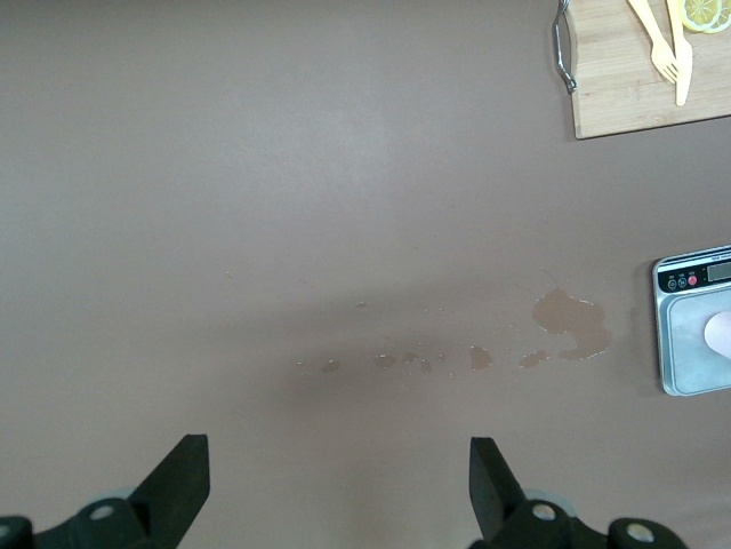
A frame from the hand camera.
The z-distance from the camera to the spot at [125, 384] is 602 mm.
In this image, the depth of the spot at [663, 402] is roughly 656 mm.
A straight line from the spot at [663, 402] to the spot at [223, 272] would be 665 mm long.
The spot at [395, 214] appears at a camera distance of 588 mm.
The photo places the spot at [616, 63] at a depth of 566 mm.
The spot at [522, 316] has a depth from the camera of 622 mm.
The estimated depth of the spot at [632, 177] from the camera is 599 mm.
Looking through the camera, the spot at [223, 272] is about 586 mm away.
